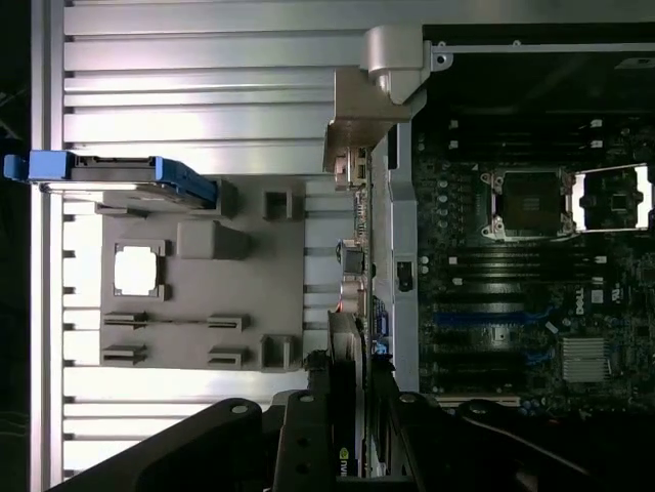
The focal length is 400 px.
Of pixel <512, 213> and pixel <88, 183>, pixel <88, 183> is higher.
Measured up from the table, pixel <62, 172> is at 164 mm.
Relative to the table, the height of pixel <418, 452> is 343 mm.
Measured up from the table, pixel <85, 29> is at 0 mm.
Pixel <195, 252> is 142 mm above the table.
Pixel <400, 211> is 159 mm above the table.
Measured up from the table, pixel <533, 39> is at 154 mm.
